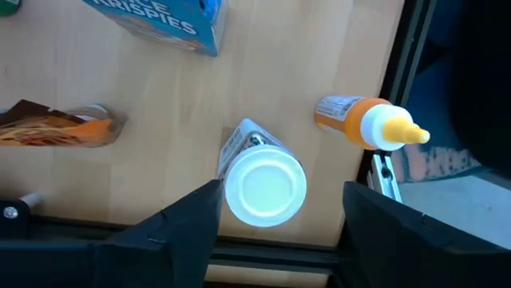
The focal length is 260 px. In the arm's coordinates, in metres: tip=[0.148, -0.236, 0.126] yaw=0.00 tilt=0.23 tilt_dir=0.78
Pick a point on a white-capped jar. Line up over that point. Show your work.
White-capped jar: pixel (263, 186)
Where the gripper would land: (267, 172)
Error right in the image ≈ -0.002 m
Error up in the image ≈ -0.008 m
Image right, in the arm's axes = (cos(yaw), sin(yaw)) = (cos(0.00), sin(0.00)) = (1.000, 0.000)
Image up, in the arm's axes = (-sin(yaw), cos(yaw)) = (0.000, 1.000)
Move = error right × image right + error up × image up = -0.002 × (1.000, 0.000) + (-0.008) × (0.000, 1.000) = (-0.002, -0.008) m
Target = tip + move = (0.148, -0.236) + (-0.002, -0.008) = (0.146, -0.244) m
Distance to move = √((-0.002)² + (-0.008)²) = 0.008 m
Lined up before moving (within 0.02 m)? 0.008 < 0.02, so yes
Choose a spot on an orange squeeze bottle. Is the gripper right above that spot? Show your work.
Orange squeeze bottle: pixel (363, 127)
Where the gripper would land: (267, 172)
Error right in the image ≈ 0.065 m
Error up in the image ≈ 0.020 m
Image right, in the arm's axes = (cos(yaw), sin(yaw)) = (cos(0.00), sin(0.00)) = (1.000, 0.000)
Image up, in the arm's axes = (-sin(yaw), cos(yaw)) = (0.000, 1.000)
Move = error right × image right + error up × image up = 0.065 × (1.000, 0.000) + 0.020 × (0.000, 1.000) = (0.065, 0.020) m
Target = tip + move = (0.148, -0.236) + (0.065, 0.020) = (0.213, -0.216) m
Distance to move = √(0.065² + 0.020²) = 0.068 m
Lined up (within 0.02 m)? 0.068 ≥ 0.02, so no
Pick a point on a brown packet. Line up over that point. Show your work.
Brown packet: pixel (55, 131)
Where the gripper would land: (267, 172)
Error right in the image ≈ -0.114 m
Error up in the image ≈ 0.022 m
Image right, in the arm's axes = (cos(yaw), sin(yaw)) = (cos(0.00), sin(0.00)) = (1.000, 0.000)
Image up, in the arm's axes = (-sin(yaw), cos(yaw)) = (0.000, 1.000)
Move = error right × image right + error up × image up = -0.114 × (1.000, 0.000) + 0.022 × (0.000, 1.000) = (-0.114, 0.022) m
Target = tip + move = (0.148, -0.236) + (-0.114, 0.022) = (0.034, -0.214) m
Distance to move = √((-0.114)² + 0.022²) = 0.116 m
Lined up before moving (within 0.02 m)? 0.116 ≥ 0.02, so no
